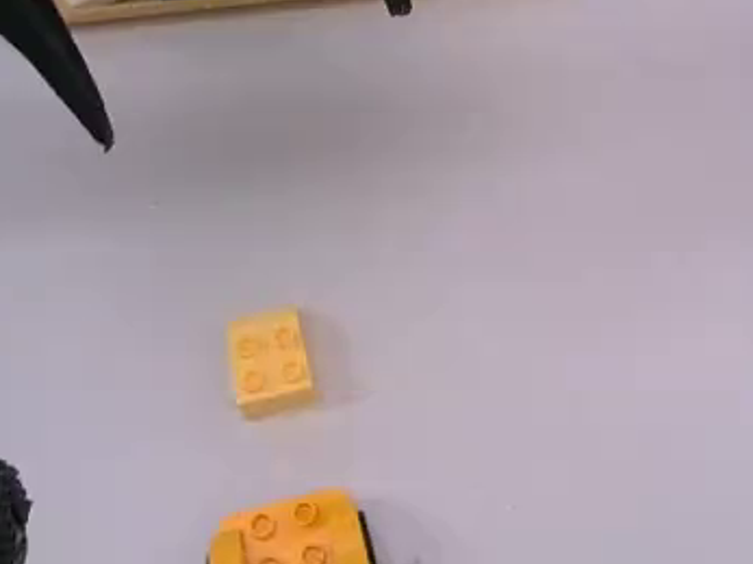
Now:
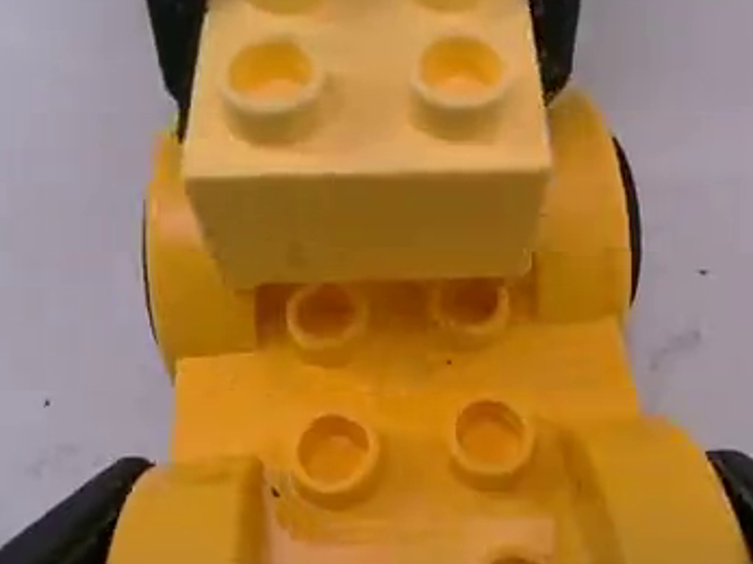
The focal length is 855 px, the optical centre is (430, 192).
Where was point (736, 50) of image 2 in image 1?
[431, 410]
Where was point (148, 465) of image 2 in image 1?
on the gripper
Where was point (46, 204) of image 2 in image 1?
[153, 558]
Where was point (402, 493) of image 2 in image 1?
out of view
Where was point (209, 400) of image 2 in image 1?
out of view
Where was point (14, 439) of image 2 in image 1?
out of view
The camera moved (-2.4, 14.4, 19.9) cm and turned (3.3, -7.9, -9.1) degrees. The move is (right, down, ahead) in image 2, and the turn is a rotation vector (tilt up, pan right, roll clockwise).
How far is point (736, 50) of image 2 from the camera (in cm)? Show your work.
In image 1: (431, 410)
Lens distortion: small
Without the rotation = (431, 410) rotated by (-3.3, 7.9, 9.1) degrees = (511, 472)
Disparity in y = 472 - 50 = 422 px
Pixels from centre = 472 - 192 = 280 px
Depth = (focal length * move down - pixels from centre * move ahead) / disparity = (855 * 14.4 - 280 * 19.9) / 422 = (12312 - 5572) / 422 = 6740 / 422 = 16.0 cm
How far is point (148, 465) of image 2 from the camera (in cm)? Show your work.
In image 1: it moves with the camera, so can't triangulate
Depth by eye: about 9.1 cm
